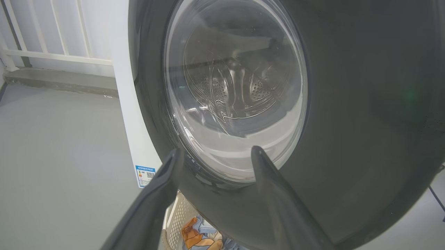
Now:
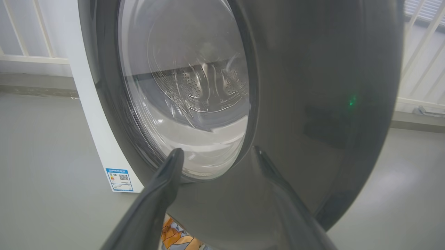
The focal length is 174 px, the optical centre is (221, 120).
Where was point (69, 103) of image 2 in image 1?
[101, 100]
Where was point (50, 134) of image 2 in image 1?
[84, 129]
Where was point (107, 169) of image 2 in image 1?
[136, 166]
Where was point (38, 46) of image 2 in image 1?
[78, 46]
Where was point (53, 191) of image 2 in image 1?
[86, 182]
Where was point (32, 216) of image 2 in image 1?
[66, 204]
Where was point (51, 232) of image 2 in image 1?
[82, 221]
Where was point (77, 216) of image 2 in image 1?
[106, 208]
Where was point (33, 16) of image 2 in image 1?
[75, 19]
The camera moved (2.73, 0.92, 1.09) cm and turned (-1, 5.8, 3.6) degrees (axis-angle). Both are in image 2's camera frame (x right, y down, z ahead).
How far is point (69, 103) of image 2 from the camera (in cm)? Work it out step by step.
Same point in image 1: (101, 100)
Lens distortion: too large to triangulate
Depth ≈ 107.8 cm
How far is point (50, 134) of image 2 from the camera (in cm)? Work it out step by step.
Same point in image 1: (84, 129)
Lens distortion: too large to triangulate
Depth ≈ 80.6 cm
